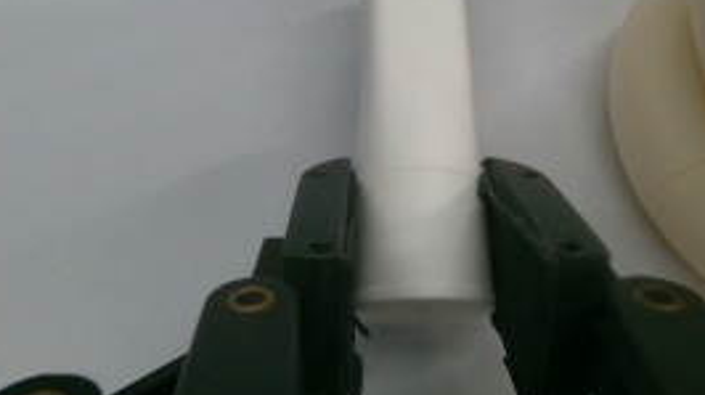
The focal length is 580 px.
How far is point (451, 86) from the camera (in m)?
0.092
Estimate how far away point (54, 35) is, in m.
0.143
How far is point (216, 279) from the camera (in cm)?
12.2
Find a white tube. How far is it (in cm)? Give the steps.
Position in the image: (422, 234)
Edge pixels: (361, 103), (470, 103)
Apparent size = 470 - 361 = 109 px
Actual size ≈ 1.7 cm
Distance from the camera = focal length × actual size / apparent size = 580 × 1.7 / 109 = 9.0 cm
